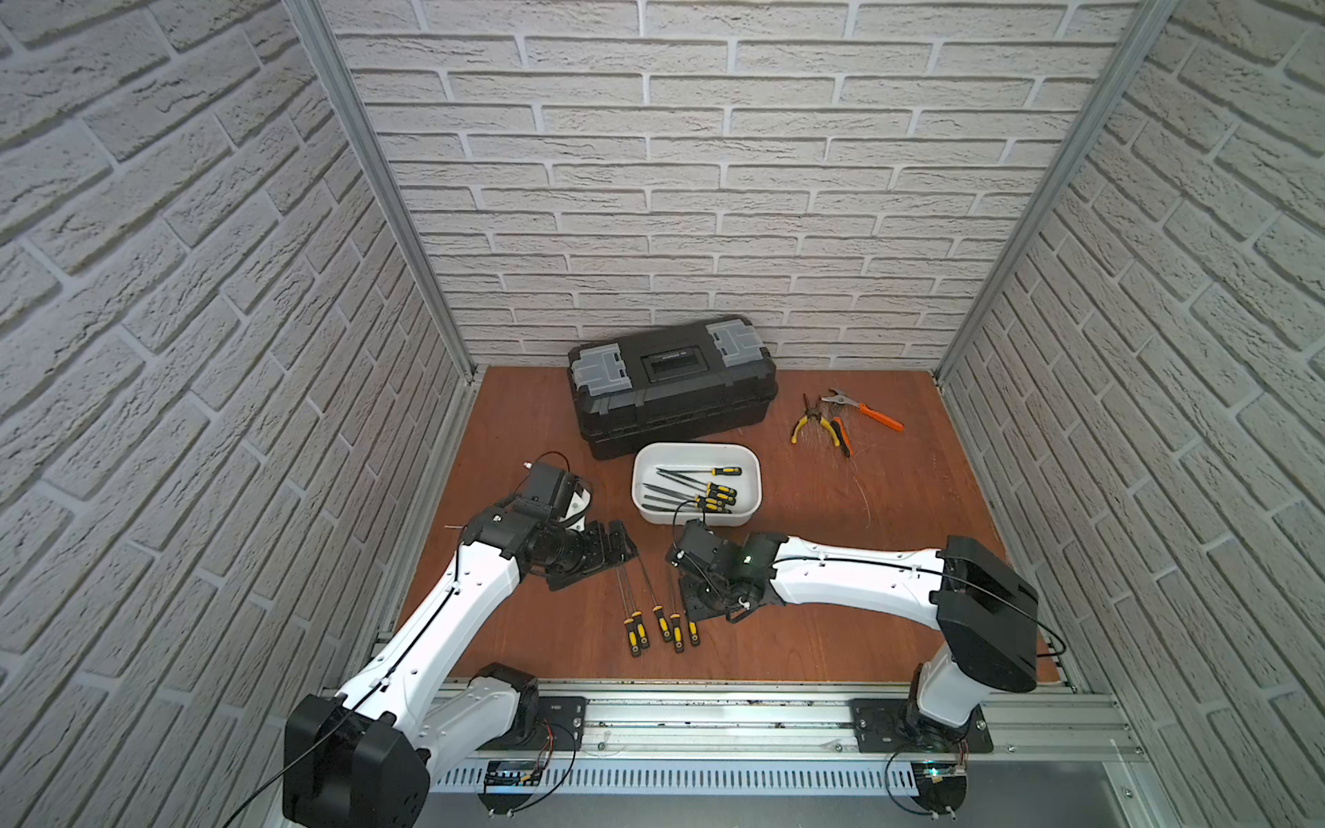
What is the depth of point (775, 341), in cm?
121.0
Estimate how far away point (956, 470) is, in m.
1.059
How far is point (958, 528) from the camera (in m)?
0.976
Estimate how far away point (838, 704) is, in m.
0.790
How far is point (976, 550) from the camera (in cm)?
47.8
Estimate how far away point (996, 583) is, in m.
0.468
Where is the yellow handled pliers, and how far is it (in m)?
(814, 412), 1.147 m
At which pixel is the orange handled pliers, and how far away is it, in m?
(836, 399), 1.168 m
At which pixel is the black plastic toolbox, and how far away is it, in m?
(677, 383), 0.970 m
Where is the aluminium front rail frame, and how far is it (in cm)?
(662, 733), 75.0 cm
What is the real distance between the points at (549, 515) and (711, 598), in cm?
25.7
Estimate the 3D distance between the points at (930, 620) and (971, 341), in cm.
90.1
